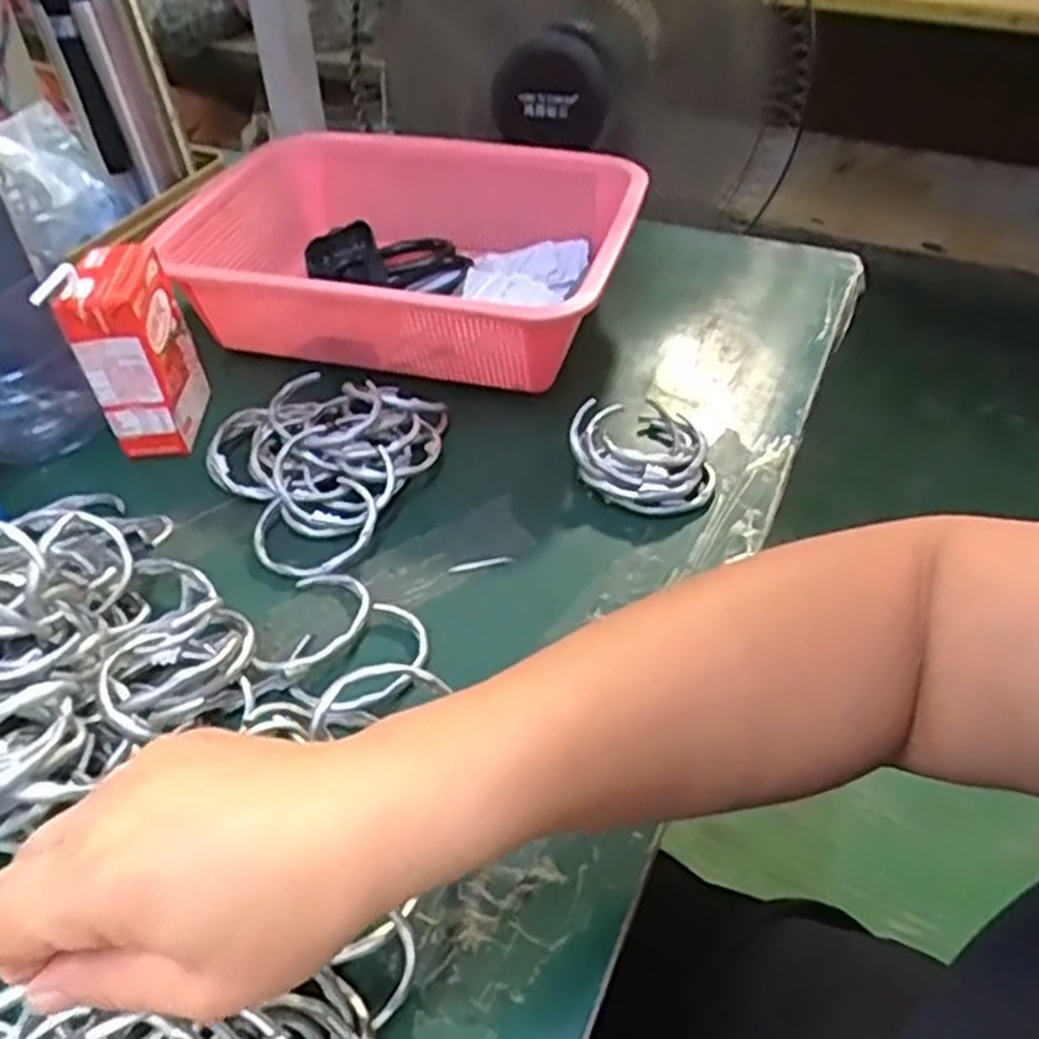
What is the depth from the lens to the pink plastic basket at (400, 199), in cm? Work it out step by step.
Edge pixels: (164, 220), (608, 283)
Physical span across the view ≈ 32.0 cm
Span in pixels = sqrt((608 - 164)^2 + (283 - 220)^2) = 448 px
Focal length ≈ 870 px
Depth = focal length * physical span / span in pixels = 870 * 32.0 / 448 = 62.1 cm
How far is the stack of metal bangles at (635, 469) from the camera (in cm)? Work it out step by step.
Edge pixels: (576, 468), (714, 468)
Physical span across the view ≈ 8.0 cm
Span in pixels = 714 - 576 = 138 px
Depth = focal length * physical span / span in pixels = 870 * 8.0 / 138 = 50.4 cm
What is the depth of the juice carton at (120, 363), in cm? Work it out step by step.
Edge pixels: (66, 263), (184, 455)
Physical span across the view ≈ 13.5 cm
Span in pixels = sqrt((184 - 66)^2 + (455 - 263)^2) = 225 px
Depth = focal length * physical span / span in pixels = 870 * 13.5 / 225 = 52.2 cm
